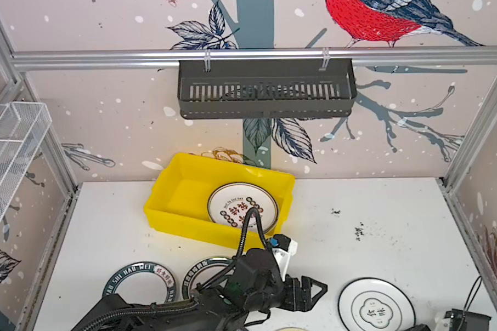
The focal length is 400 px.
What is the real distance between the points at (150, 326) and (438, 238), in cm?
90.5
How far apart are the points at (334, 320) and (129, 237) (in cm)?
59.5
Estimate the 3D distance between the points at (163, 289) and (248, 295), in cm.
36.9
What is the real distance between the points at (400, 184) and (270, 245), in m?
0.65
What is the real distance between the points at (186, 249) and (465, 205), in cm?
87.1
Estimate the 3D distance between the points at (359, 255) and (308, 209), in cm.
19.8
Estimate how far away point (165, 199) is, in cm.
119.0
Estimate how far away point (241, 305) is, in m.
0.70
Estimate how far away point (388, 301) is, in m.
0.97
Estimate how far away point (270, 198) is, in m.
1.16
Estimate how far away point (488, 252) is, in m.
1.11
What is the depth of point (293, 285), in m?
0.76
